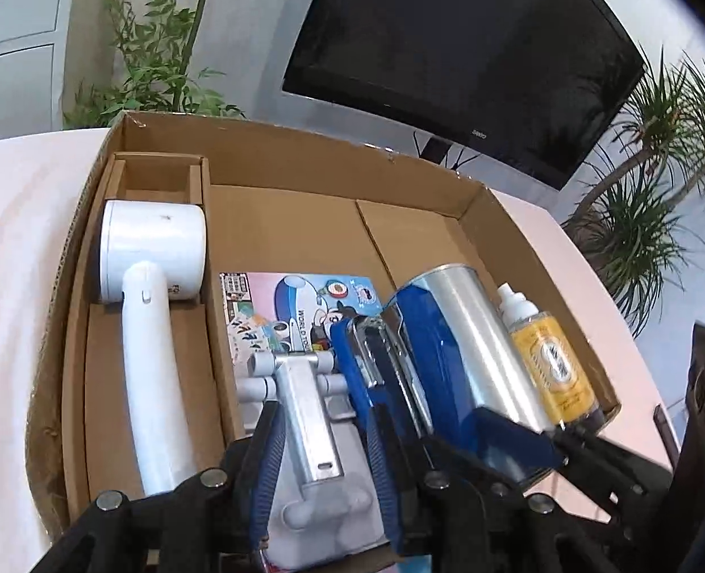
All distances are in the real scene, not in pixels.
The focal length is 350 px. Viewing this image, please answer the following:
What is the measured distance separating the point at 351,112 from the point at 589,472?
112.4 centimetres

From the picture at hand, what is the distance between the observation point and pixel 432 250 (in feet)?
1.340

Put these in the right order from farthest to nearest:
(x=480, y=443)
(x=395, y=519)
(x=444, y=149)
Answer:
(x=444, y=149) > (x=480, y=443) > (x=395, y=519)

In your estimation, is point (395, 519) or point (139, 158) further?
point (139, 158)

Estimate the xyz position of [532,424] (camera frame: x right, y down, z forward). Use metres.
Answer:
(0.118, 0.085, 0.191)

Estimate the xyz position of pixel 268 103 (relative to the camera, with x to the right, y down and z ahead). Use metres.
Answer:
(-0.243, -0.567, 0.946)

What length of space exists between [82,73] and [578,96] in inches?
52.23

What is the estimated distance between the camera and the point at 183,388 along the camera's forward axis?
5.84 inches

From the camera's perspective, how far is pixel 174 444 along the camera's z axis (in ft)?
0.370

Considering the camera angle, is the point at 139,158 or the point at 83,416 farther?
the point at 139,158

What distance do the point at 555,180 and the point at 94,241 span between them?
138.8cm

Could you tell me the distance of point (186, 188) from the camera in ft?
0.774

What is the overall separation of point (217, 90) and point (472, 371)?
1.006m

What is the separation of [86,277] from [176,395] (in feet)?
0.289

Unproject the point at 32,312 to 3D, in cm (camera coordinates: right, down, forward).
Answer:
(-23.7, 1.4, 17.7)

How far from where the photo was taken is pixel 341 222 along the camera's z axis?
373 mm

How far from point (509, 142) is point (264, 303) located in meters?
1.024

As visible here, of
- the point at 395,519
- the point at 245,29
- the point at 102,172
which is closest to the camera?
the point at 395,519

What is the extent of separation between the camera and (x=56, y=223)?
0.232m

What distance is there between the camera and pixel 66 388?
109 millimetres

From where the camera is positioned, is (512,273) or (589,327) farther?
(589,327)

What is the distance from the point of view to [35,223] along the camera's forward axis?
0.727ft

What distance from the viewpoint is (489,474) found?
3.09 inches
